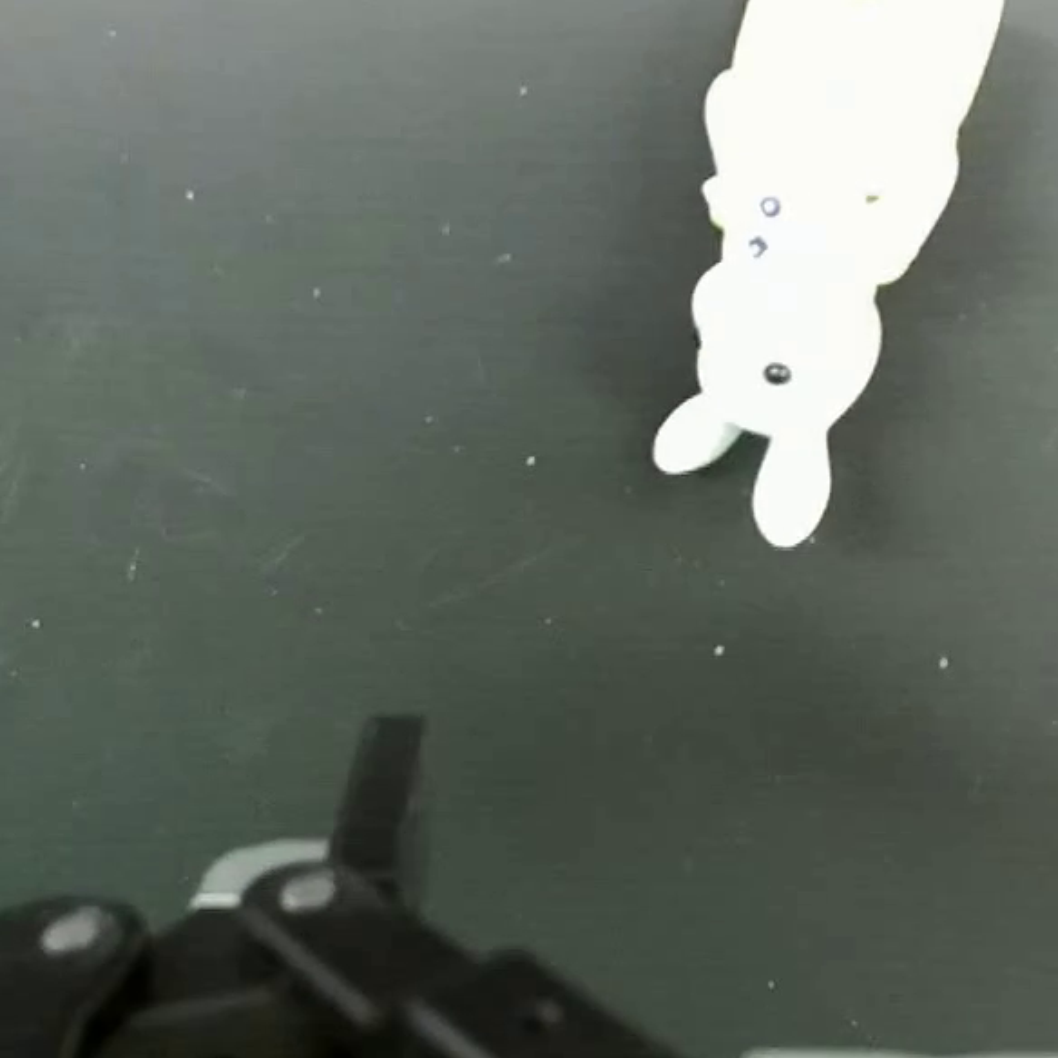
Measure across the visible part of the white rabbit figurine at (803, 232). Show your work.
Real span ≈ 3.7 cm
Edges: (706, 205), (912, 263)
Span in pixels = √((912 - 706)² + (263 - 205)²) = 214 px
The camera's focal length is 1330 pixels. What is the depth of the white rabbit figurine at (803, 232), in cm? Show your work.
Distance = focal length × real span / span in pixels = 1330 × 3.7 / 214 = 23.0 cm
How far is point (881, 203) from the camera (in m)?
0.212
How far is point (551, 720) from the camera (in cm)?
29.8
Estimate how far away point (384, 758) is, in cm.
14.5
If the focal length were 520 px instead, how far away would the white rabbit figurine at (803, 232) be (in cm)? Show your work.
Distance = focal length × real span / span in pixels = 520 × 3.7 / 214 = 9.0 cm
